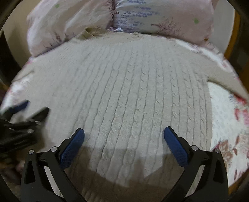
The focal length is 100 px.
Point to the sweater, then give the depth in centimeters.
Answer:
(132, 85), 14.6 centimeters

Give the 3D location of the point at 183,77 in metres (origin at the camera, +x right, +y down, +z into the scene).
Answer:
(0.110, -0.045, 0.149)

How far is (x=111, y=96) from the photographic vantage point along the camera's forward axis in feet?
0.449

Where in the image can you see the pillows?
(155, 17)

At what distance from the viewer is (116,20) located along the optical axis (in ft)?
0.873

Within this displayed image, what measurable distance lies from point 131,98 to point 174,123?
0.067m

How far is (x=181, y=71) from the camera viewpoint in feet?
0.519

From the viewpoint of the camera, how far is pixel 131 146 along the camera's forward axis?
0.099m

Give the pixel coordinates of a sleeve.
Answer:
[225, 80]

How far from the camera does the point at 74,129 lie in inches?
4.39

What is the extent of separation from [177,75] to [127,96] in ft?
0.342

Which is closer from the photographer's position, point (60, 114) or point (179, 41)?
point (60, 114)

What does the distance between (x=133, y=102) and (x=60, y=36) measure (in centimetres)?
46.1

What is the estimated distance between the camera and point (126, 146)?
0.100 metres

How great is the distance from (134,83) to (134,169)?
0.397 feet

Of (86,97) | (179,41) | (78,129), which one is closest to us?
(78,129)

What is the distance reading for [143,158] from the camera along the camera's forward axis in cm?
9.0

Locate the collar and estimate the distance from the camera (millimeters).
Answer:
(93, 32), 278 millimeters

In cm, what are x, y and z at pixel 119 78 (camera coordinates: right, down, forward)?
(-0.6, -3.9, 15.6)

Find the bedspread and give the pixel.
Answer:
(225, 118)

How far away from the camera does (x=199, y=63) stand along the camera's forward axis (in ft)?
0.565
